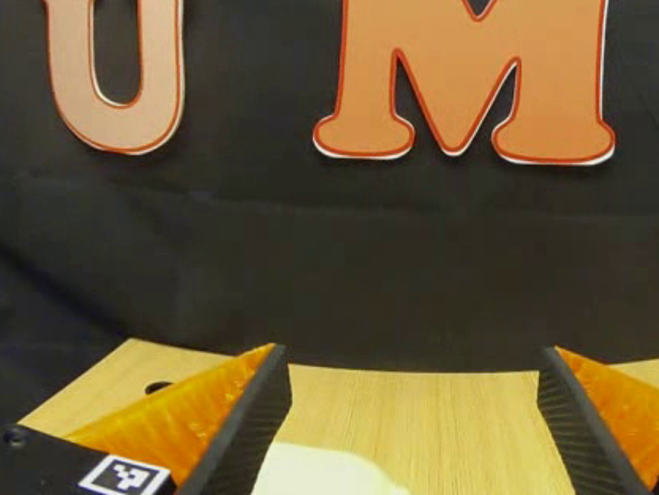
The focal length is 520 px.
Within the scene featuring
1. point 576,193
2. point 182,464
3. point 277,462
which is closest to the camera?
point 182,464

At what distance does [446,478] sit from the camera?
569 mm

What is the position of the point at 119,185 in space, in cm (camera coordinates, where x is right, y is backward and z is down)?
(-32.9, -73.7, -9.2)

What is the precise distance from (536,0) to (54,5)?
2.387 feet

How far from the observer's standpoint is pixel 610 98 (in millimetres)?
552

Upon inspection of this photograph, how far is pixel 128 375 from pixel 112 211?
31.7 centimetres

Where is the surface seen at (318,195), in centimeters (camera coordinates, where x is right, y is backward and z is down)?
(-1.5, -68.4, -7.9)

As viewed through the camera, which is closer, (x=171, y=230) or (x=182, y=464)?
(x=182, y=464)

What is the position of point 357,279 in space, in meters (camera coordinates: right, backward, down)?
(0.040, -0.732, 0.053)

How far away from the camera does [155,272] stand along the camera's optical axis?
0.783 meters

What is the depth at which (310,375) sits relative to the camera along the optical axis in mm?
829

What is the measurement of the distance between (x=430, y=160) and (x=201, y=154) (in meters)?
0.320

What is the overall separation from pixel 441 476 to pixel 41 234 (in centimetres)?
73.5

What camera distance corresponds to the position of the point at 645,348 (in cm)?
70.8

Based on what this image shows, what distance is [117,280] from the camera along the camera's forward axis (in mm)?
792

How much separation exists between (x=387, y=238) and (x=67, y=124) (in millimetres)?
535

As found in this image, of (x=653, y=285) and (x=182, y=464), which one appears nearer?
(x=182, y=464)

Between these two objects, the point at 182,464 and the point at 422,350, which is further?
the point at 422,350

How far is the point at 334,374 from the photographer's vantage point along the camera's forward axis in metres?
0.824

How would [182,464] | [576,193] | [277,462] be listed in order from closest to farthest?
[182,464], [277,462], [576,193]

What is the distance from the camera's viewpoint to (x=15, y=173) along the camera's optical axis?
2.477ft

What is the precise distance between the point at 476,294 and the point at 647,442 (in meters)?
0.635

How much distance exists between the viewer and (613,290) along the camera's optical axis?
0.673 metres
